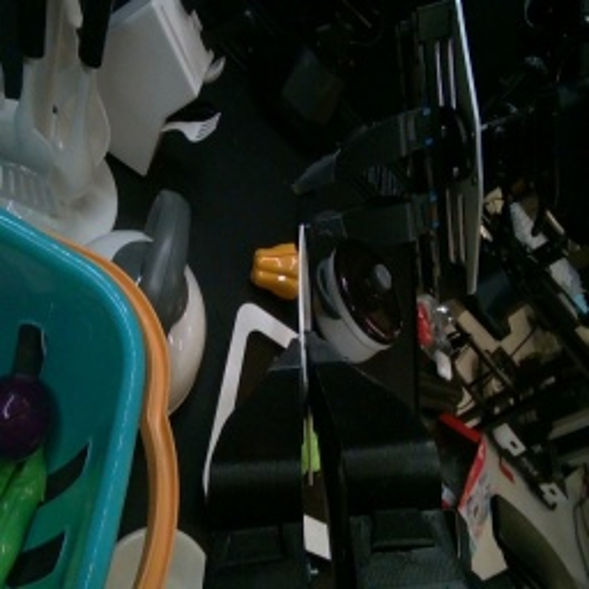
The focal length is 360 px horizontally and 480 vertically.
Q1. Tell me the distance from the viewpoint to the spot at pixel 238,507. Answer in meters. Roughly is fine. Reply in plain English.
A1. From the lens, the spot at pixel 238,507 is about 0.07 meters away.

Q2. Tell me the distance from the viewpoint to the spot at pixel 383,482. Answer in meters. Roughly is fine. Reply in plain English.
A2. From the lens, the spot at pixel 383,482 is about 0.07 meters away.

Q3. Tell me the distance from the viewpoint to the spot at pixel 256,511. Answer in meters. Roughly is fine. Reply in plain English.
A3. From the lens, the spot at pixel 256,511 is about 0.07 meters away.

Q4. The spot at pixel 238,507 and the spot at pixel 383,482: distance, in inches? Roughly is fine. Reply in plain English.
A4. The Euclidean distance from the spot at pixel 238,507 to the spot at pixel 383,482 measures 1 inch.

